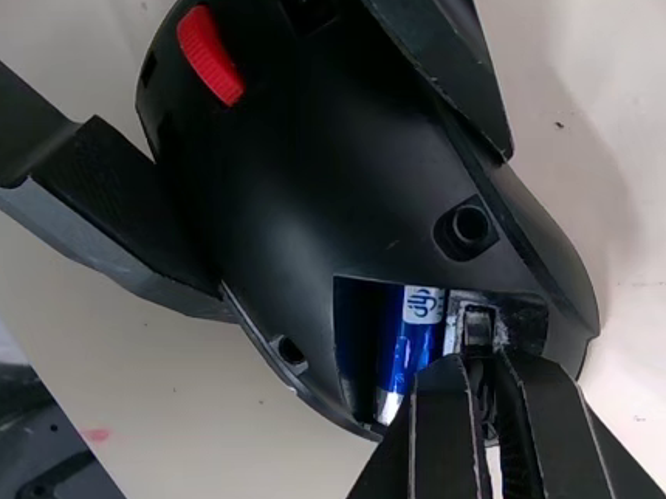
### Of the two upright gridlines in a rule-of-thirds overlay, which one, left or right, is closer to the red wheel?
Left

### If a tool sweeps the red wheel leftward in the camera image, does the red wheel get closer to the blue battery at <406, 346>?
No

